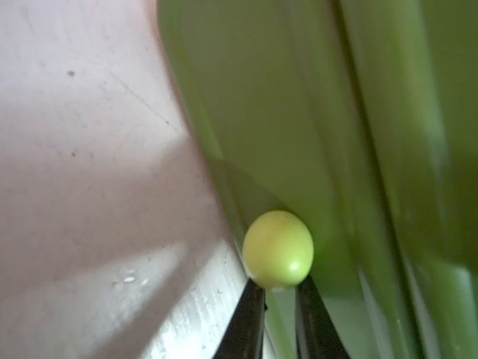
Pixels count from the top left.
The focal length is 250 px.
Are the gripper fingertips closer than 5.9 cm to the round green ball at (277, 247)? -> yes
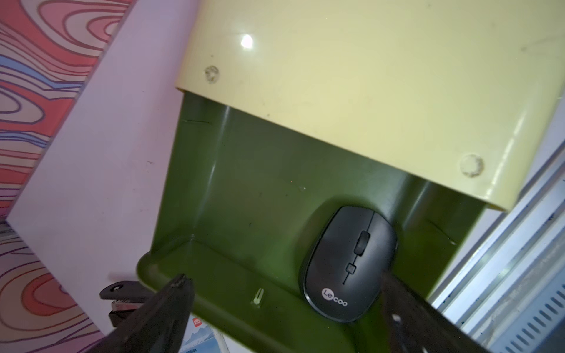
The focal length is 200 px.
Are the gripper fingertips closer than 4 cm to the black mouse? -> no
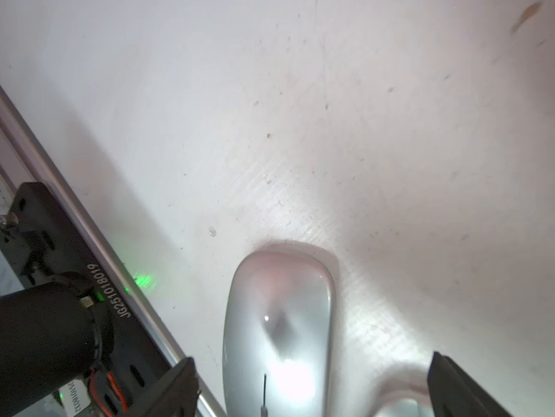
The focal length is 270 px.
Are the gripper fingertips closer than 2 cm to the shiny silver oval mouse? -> no
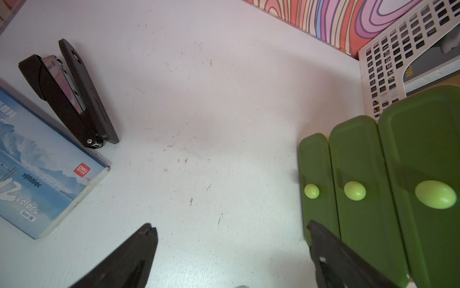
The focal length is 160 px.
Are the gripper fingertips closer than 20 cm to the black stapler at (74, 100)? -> no
